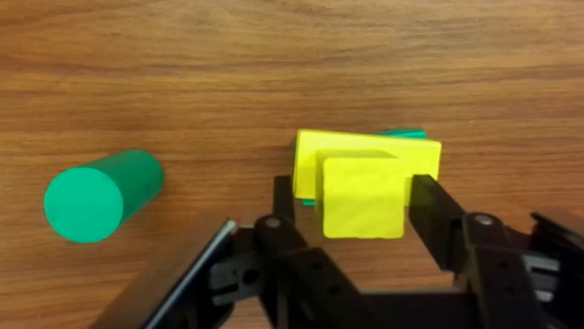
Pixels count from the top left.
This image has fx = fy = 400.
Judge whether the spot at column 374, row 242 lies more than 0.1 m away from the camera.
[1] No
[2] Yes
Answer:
2
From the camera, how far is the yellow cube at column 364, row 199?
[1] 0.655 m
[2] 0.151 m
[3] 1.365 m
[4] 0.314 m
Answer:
2
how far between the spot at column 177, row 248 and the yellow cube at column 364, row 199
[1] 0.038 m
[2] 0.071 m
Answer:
2
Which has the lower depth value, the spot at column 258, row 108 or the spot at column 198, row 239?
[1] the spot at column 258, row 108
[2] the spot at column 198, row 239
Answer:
2
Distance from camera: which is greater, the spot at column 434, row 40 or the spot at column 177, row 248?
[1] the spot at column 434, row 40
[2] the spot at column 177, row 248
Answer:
1
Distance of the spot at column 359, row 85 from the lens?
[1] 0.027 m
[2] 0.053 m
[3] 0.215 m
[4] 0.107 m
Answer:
3
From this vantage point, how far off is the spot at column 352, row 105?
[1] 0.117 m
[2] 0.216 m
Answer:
2
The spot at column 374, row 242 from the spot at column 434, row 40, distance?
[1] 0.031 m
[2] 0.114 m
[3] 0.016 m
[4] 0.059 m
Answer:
2
